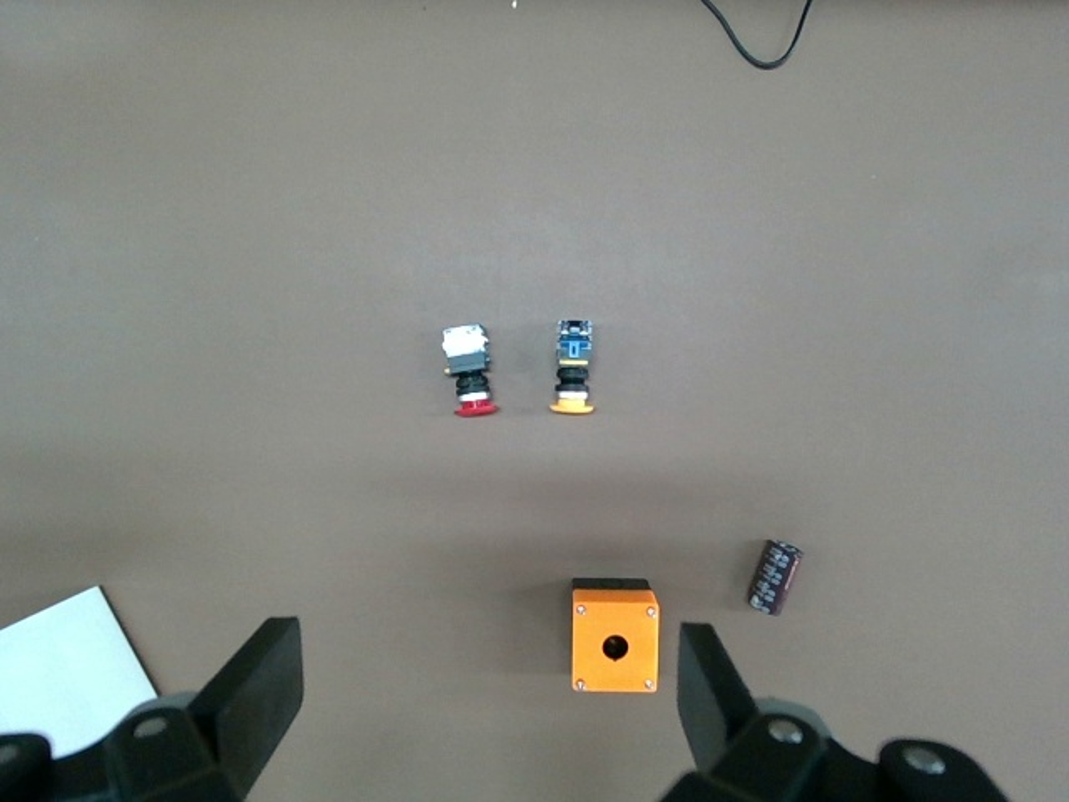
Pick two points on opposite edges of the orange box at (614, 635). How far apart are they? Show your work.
Physical size ≈ 7.0 cm
Endpoints: (573, 635), (657, 635)
Apparent size = 657 − 573 = 84 px
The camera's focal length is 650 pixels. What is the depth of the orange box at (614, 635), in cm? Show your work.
Depth = focal length × physical size / apparent size = 650 × 7.0 / 84 = 54.2 cm
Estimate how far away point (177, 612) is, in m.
0.621
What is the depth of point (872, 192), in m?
0.568
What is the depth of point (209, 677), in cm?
62.5
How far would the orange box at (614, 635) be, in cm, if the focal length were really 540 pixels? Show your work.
Depth = focal length × physical size / apparent size = 540 × 7.0 / 84 = 45.0 cm
